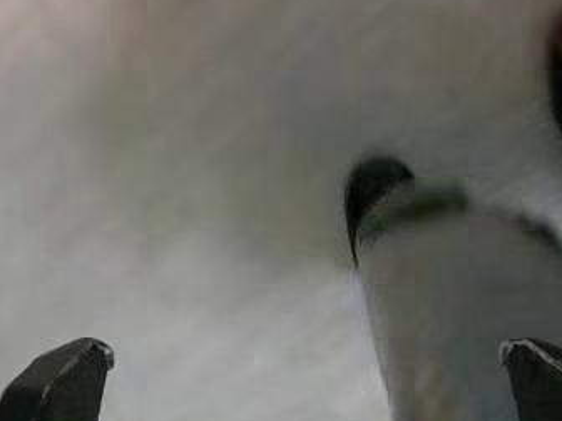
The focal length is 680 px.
**Question:** The surface at (398, 65) closer than 0.3 metres to the lens? (Y/N)
**Answer:** N

**Question:** How far does the camera sit from the surface at (15, 283)?
**Answer:** 0.589 metres

**Question:** What is the depth value of the surface at (198, 182)?
**Answer:** 0.576 metres

**Question:** Could you estimate how far the surface at (216, 54) is from the camera?
**Answer:** 0.558 metres

**Question:** Looking at this photo, what's the depth of the surface at (216, 341)?
**Answer:** 0.600 metres

